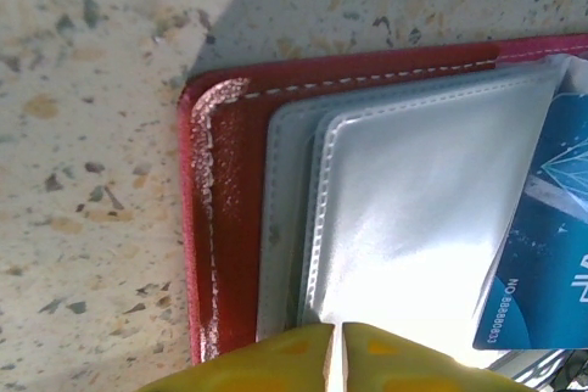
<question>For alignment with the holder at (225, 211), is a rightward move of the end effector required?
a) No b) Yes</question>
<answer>a</answer>
